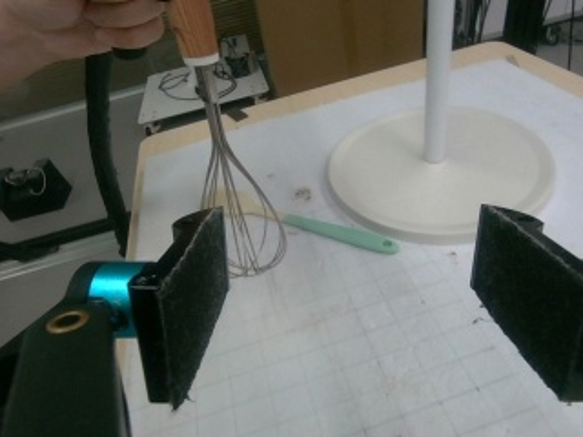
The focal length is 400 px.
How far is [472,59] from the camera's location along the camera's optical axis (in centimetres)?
57.1

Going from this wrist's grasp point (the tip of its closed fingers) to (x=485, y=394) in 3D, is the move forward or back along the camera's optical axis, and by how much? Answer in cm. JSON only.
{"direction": "forward", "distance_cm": 11.1}

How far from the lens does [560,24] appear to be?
2.06m

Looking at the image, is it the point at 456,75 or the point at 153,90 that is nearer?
the point at 456,75

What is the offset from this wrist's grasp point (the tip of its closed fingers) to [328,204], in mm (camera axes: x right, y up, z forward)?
(22, 19, 265)

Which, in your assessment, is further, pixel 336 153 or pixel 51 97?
pixel 51 97

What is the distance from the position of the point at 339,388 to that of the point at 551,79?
482 mm

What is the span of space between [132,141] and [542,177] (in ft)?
6.64

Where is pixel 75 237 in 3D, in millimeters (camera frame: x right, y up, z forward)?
(-787, -70, 1478)

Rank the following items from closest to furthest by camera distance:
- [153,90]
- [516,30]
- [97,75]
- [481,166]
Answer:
[97,75] < [481,166] < [516,30] < [153,90]

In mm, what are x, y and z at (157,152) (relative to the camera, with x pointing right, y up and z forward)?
(-177, 88, 532)

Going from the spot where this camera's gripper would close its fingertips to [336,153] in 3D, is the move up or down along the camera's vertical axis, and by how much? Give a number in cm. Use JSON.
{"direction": "up", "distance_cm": 7.5}

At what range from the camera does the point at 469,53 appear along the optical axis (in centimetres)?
58.7

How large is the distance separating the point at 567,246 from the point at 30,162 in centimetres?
241.5

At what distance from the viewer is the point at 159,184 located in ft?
1.53

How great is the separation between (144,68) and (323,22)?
56.19 inches

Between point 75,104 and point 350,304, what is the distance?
2783mm

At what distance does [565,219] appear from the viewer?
30.7 cm

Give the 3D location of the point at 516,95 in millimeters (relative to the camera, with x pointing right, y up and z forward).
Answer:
(272, 149, 463)

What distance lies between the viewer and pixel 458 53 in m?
0.60

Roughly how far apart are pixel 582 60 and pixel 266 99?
60.78 inches

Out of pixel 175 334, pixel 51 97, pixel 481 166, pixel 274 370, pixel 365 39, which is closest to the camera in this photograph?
pixel 175 334

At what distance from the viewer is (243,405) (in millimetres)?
249

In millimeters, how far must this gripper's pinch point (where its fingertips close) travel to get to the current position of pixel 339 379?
168

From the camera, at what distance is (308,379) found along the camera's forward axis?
25.3 cm

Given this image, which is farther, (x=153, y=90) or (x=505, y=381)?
(x=153, y=90)

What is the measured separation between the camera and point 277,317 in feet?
0.96
